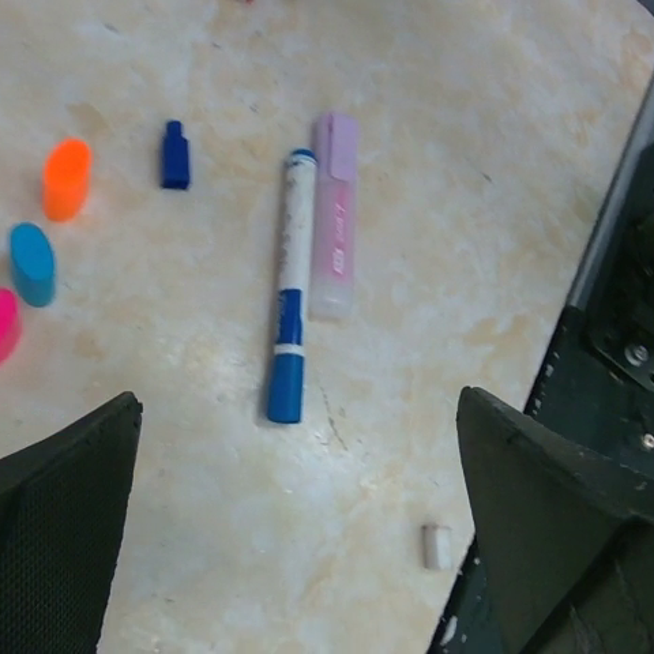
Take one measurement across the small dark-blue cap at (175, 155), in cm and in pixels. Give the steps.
True size ≈ 3.6 cm
Endpoints: (175, 120), (175, 190)
Apparent size = 190 - 120 = 70 px
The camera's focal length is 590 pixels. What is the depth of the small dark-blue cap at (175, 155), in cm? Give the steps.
Distance from the camera = focal length · true size / apparent size = 590 · 3.6 / 70 = 30.3 cm
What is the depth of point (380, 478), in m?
0.290
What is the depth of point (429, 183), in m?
0.357
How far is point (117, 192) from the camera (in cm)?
27.9
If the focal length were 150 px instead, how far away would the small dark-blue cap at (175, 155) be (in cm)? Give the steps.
Distance from the camera = focal length · true size / apparent size = 150 · 3.6 / 70 = 7.7 cm
